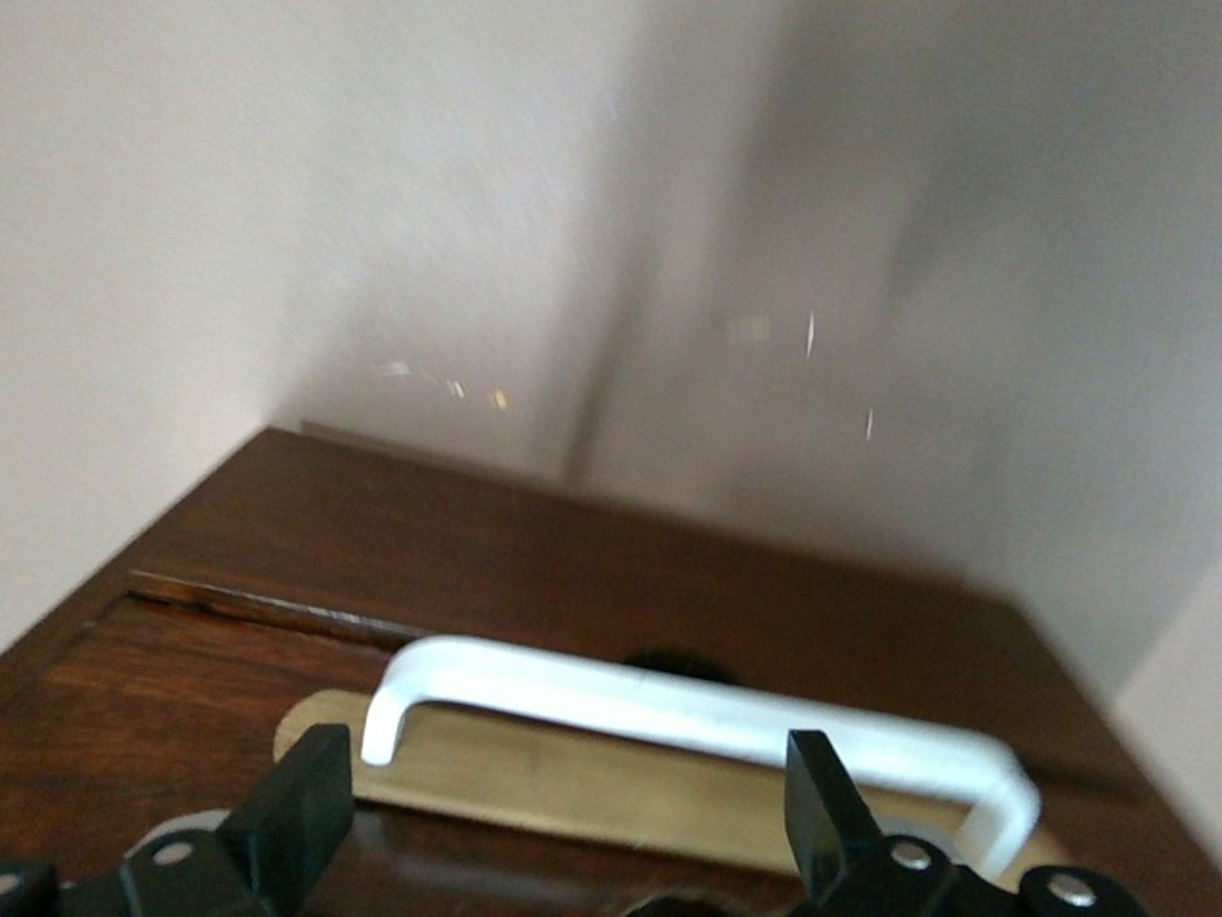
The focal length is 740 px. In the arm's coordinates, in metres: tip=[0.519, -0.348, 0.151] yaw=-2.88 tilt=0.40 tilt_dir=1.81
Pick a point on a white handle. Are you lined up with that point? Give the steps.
White handle: pixel (697, 717)
Where the gripper would land: (592, 435)
Error right in the picture ≈ 0.029 m
Error up in the picture ≈ 0.003 m
Picture right, in the arm's axes = (cos(yaw), sin(yaw)) = (cos(-2.88), sin(-2.88)) = (-0.966, -0.259)
Picture up, in the arm's axes = (-sin(yaw), cos(yaw)) = (0.259, -0.966)
Move = error right × picture right + error up × picture up = 0.029 × (-0.966, -0.259) + 0.003 × (0.259, -0.966) = (-0.027, -0.010) m
Target = tip + move = (0.519, -0.348) + (-0.027, -0.010) = (0.492, -0.358) m
Length of the move = √((-0.027)² + (-0.010)²) = 0.029 m
Lined up (within 0.02 m)? 0.029 ≥ 0.02, so no
